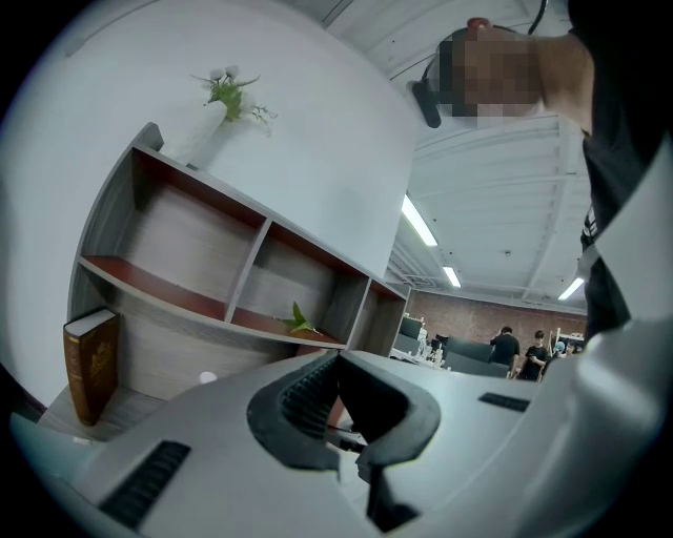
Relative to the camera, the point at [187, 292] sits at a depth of 0.27 m.
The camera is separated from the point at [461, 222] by 2.01 m.
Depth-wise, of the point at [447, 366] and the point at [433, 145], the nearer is the point at [433, 145].
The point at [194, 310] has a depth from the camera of 0.22 m.
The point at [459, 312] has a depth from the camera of 4.05 m.
